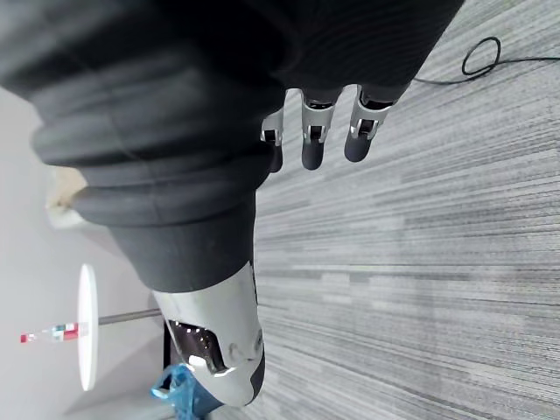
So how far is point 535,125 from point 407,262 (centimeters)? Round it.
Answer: ~38 cm.
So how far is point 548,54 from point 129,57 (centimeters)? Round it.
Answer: ~77 cm.
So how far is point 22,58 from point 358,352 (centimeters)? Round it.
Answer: ~90 cm.
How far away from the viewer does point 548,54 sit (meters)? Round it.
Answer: ~0.49 m.
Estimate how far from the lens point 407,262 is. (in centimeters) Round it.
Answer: ~69 cm.
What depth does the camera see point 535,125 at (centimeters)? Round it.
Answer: ~51 cm.
